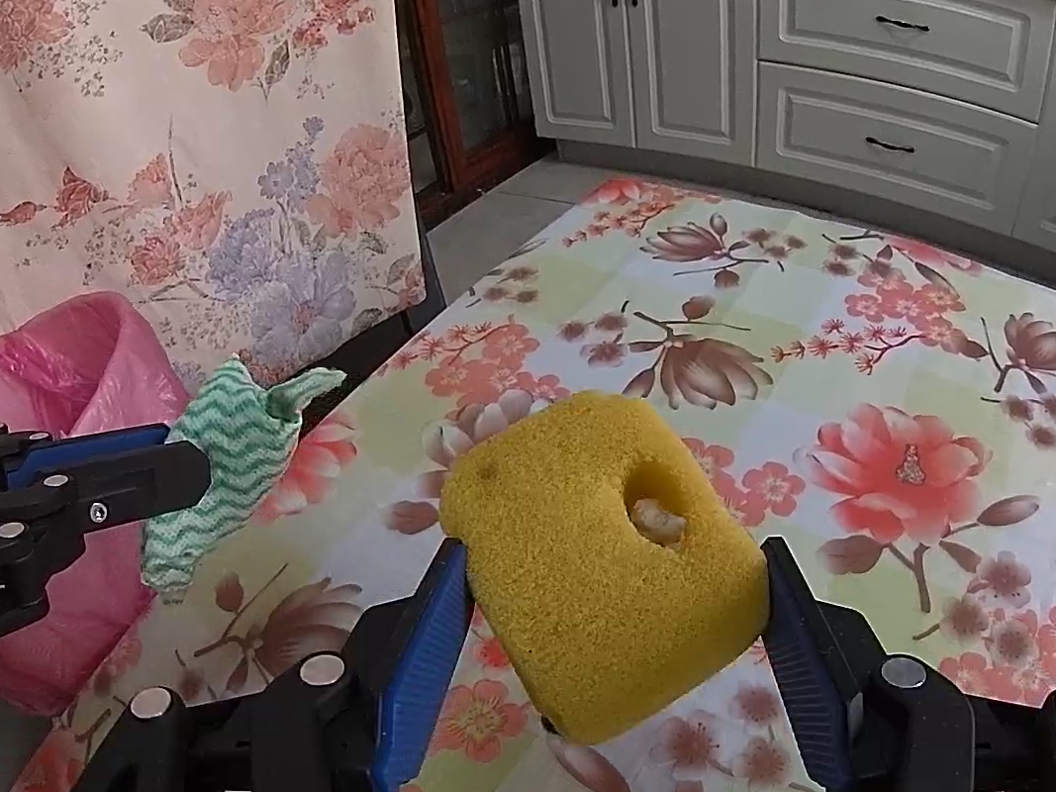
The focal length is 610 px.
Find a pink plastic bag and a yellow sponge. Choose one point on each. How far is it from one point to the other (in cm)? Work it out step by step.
Pink plastic bag: pixel (90, 333), depth ≈ 28.7 cm
Yellow sponge: pixel (612, 623), depth ≈ 10.3 cm
Offset across the image ≈ 35.1 cm
Depth offset = 28.7 - 10.3 = 18.4 cm
Straight-line distance = √(offset across the image² + depth offset²) = √(35.1² + 18.4²) = 39.6 cm
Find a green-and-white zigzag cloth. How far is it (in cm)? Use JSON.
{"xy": [243, 426], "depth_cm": 14.5}
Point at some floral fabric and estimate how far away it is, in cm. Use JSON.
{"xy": [1046, 493], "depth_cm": 21.1}
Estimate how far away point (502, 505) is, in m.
0.120
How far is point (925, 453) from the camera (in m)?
0.235
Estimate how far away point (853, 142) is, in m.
1.379
